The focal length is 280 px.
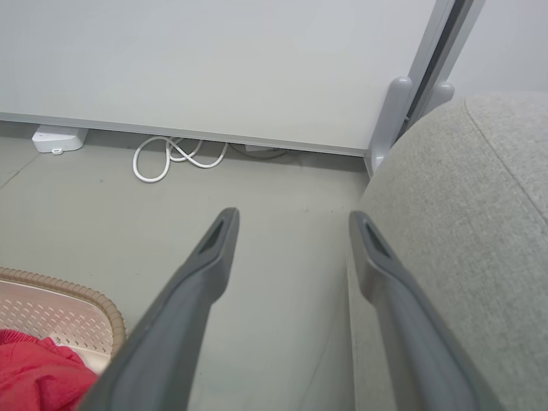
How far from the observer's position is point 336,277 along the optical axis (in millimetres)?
470

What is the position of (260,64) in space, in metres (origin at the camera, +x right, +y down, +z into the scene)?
(-0.024, -0.246, 0.485)

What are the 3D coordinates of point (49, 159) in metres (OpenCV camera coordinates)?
(-0.491, -0.101, 0.632)

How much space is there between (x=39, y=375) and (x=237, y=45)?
19.65 inches

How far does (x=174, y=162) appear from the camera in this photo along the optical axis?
646mm

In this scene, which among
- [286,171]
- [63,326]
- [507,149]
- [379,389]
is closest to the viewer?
[507,149]

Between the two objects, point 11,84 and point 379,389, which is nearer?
point 379,389

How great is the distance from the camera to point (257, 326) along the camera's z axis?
41.2cm

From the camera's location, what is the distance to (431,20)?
405 mm

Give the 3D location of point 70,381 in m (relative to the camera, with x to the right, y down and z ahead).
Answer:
(-0.197, 0.170, 0.275)

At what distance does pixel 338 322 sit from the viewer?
0.42 metres

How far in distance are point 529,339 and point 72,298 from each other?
1.133ft

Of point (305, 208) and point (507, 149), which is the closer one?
point (507, 149)

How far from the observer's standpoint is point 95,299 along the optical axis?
0.27 m

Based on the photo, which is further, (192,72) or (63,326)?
(192,72)

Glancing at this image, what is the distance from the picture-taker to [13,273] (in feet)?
0.92

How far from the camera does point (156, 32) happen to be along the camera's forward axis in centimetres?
46.4

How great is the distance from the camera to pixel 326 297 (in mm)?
445

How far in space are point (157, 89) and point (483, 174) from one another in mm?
552

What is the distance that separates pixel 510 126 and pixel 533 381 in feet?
0.52

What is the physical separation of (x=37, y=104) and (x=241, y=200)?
1.509 feet

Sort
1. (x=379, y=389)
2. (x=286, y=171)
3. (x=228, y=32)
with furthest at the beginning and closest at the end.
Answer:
(x=286, y=171)
(x=228, y=32)
(x=379, y=389)

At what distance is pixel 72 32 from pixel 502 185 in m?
0.64
